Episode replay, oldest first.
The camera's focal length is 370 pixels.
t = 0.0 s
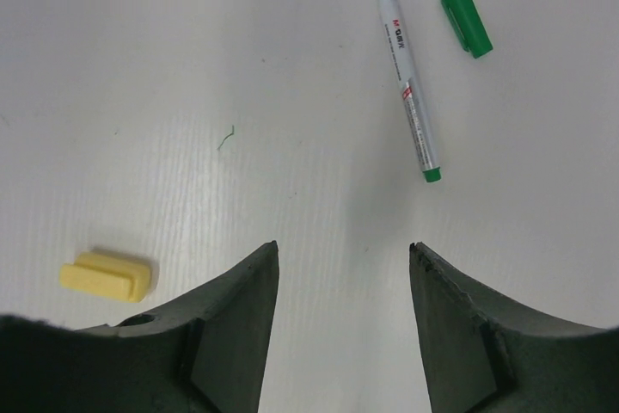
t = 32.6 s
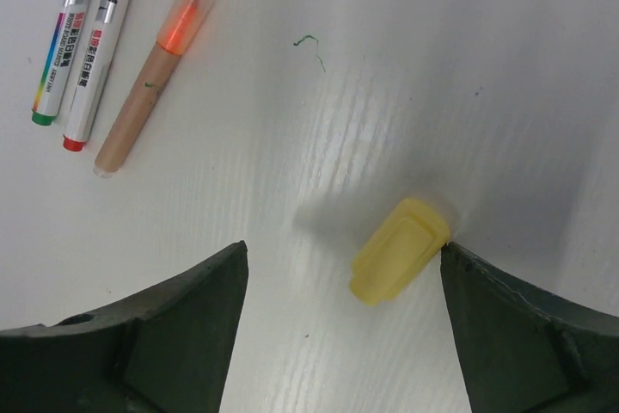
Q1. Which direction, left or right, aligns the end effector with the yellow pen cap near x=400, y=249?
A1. right

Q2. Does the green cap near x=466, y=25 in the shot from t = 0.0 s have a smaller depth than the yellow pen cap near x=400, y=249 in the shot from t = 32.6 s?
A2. nope

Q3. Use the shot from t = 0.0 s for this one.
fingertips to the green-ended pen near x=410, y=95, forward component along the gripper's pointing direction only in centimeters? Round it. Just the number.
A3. 10

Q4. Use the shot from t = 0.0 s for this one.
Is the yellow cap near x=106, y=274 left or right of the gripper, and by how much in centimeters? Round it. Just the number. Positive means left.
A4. 14

